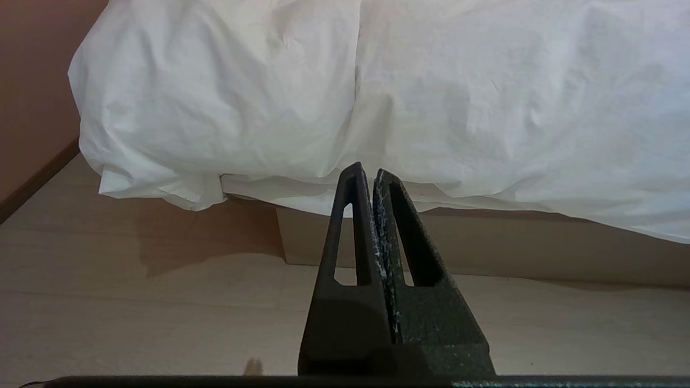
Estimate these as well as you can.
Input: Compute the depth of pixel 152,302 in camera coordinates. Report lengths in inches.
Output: About 33.2 in from the camera.
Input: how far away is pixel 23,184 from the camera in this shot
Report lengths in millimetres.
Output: I'd say 1090 mm.
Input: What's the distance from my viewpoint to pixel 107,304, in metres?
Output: About 0.840 m.
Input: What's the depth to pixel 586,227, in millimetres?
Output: 738 mm, roughly.
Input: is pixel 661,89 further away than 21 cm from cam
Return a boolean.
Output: true
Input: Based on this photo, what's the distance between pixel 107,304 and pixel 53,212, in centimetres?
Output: Roughly 44.4 cm.
